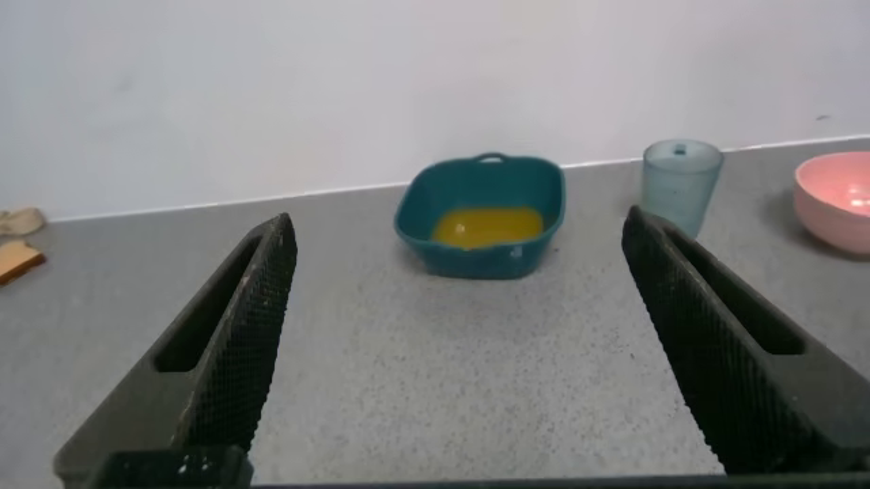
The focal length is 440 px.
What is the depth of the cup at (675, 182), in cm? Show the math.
Actual size ≈ 8.1 cm
Edge pixels: (642, 171), (711, 194)
Size in the image = √((711 - 642)² + (194 - 171)²) = 73 px
Distance = focal length × actual size / size in the image = 440 × 8.1 / 73 = 48.8 cm
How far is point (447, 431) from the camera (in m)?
0.409
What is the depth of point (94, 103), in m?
0.795
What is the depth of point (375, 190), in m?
0.806
